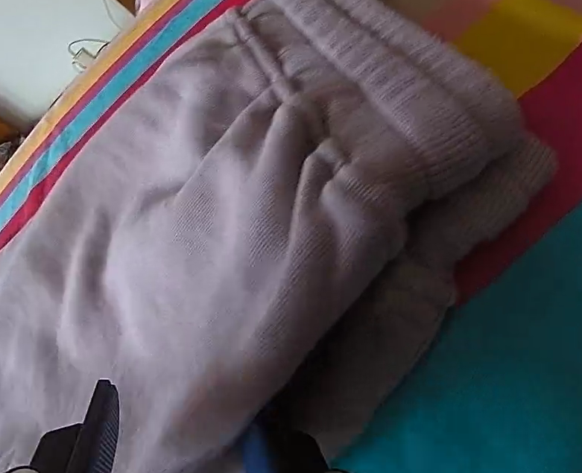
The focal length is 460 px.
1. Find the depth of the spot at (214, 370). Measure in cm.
11.9 cm.
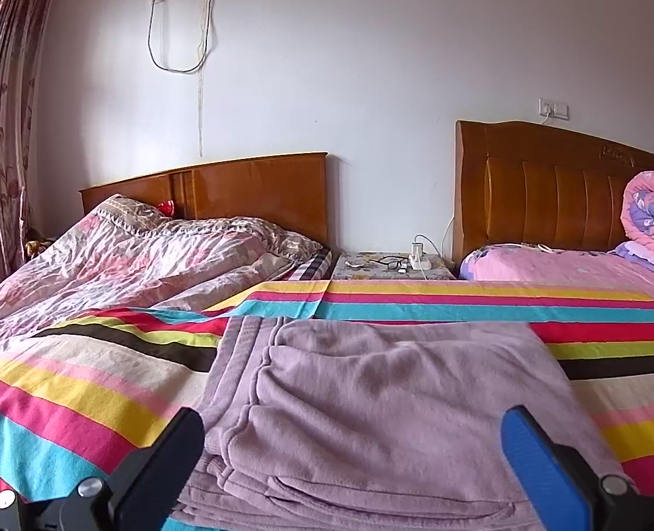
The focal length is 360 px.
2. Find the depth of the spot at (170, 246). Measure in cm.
146.1 cm.
